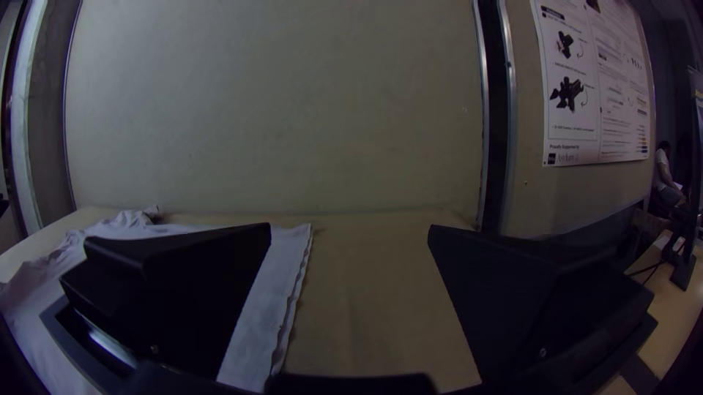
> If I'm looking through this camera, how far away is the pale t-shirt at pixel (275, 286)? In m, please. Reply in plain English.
The z-distance from the camera to the pale t-shirt at pixel (275, 286) is 0.289 meters.
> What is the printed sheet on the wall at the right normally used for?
It is normally used to display information with text and pictures for people to read.
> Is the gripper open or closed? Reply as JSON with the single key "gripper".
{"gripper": "open"}
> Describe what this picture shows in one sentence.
A dark two-fingered gripper is seen over a tan tabletop with a pale, rumpled cloth on the left, a plain panel behind it, and a printed poster on the right.
